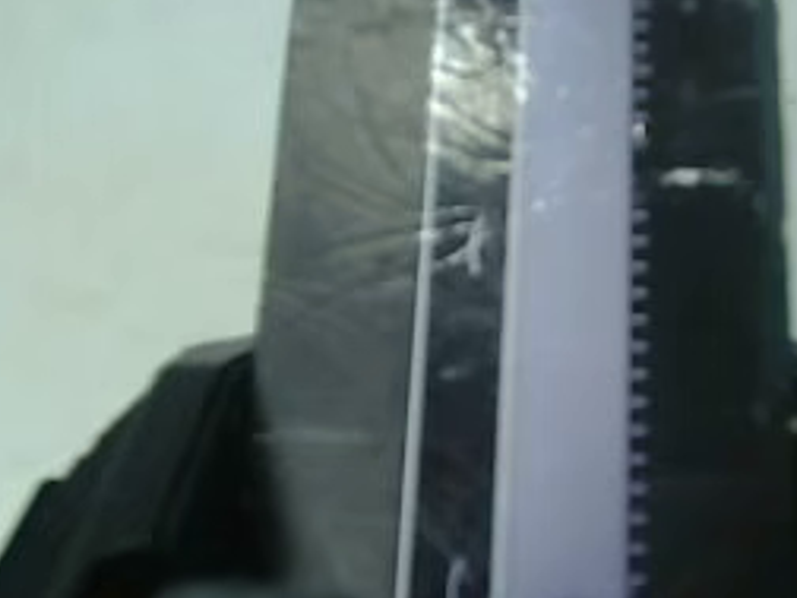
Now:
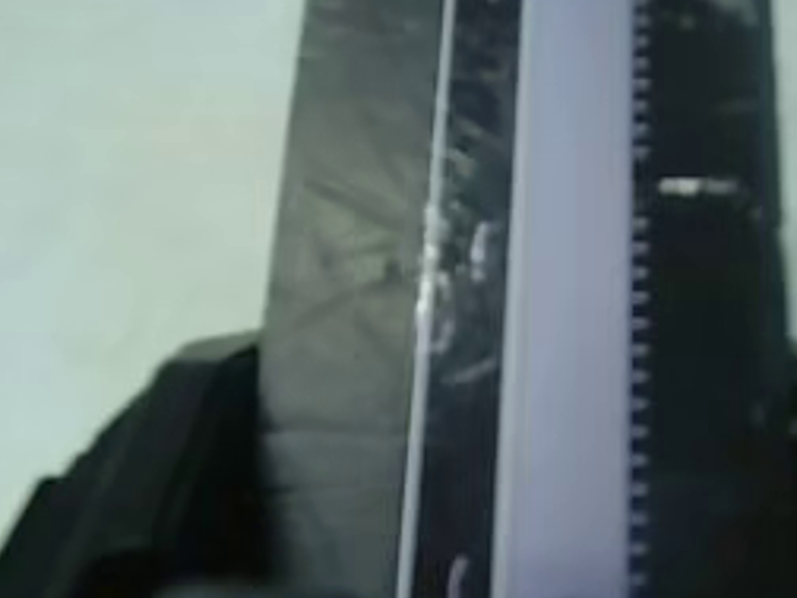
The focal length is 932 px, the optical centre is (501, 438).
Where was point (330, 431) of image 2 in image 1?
moved
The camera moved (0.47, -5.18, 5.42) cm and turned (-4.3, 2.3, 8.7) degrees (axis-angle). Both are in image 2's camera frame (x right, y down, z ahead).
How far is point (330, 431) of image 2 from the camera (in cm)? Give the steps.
In image 1: it moved, so can't triangulate
Depth by eye: about 9.9 cm
